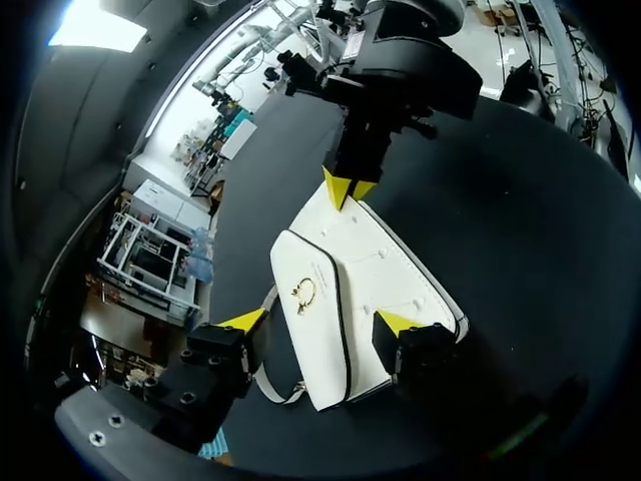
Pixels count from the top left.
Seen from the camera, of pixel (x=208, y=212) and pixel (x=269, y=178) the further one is pixel (x=208, y=212).
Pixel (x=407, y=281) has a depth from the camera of 12.4 centimetres.
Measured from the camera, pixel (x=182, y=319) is 275.9 centimetres away.
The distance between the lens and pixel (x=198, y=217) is 454.5 centimetres.
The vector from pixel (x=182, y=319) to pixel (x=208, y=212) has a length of 305.5 centimetres.
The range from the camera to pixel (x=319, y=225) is 21.5 centimetres.
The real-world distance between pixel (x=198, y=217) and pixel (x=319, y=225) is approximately 526.3 centimetres.
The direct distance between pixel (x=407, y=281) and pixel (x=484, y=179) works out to 14.4 centimetres.
